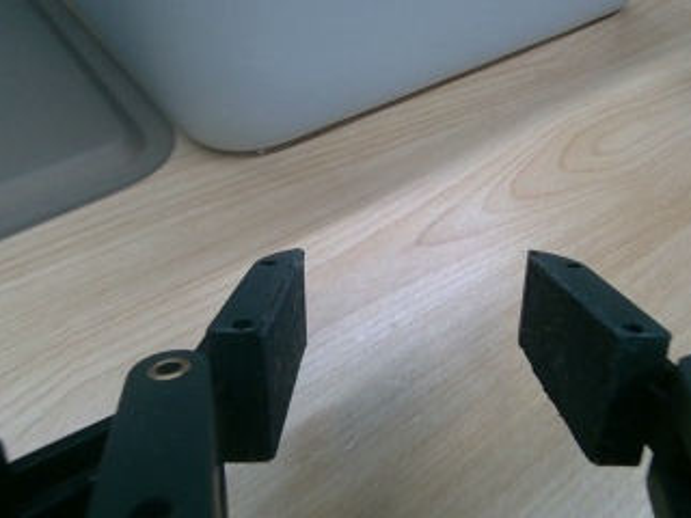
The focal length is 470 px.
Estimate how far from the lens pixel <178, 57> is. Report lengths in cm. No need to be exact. 15 cm
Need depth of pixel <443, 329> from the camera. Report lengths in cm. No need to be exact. 14 cm
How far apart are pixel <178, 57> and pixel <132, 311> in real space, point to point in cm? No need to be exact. 8 cm
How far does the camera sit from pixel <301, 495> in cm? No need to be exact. 11 cm
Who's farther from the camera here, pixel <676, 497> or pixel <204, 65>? pixel <204, 65>
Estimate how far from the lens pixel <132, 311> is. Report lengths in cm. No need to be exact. 14 cm
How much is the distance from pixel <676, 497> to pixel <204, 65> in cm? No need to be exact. 16 cm
